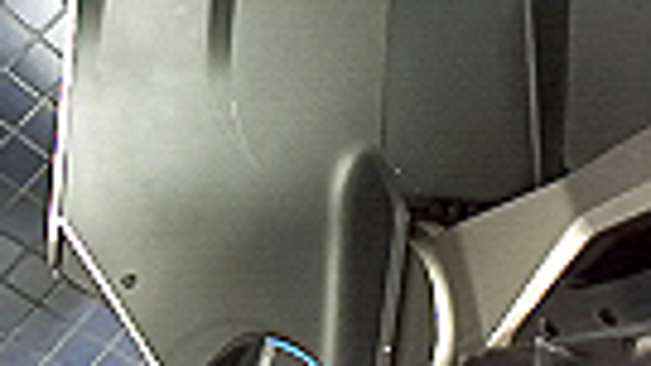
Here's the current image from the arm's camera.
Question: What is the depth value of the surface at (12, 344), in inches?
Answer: 21.6 inches.

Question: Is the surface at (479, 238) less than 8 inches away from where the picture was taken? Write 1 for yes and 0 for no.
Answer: 0

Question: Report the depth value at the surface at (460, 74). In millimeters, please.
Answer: 409 millimeters.

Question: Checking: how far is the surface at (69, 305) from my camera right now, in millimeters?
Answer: 566 millimeters.

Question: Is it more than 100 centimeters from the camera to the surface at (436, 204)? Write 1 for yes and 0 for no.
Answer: 0

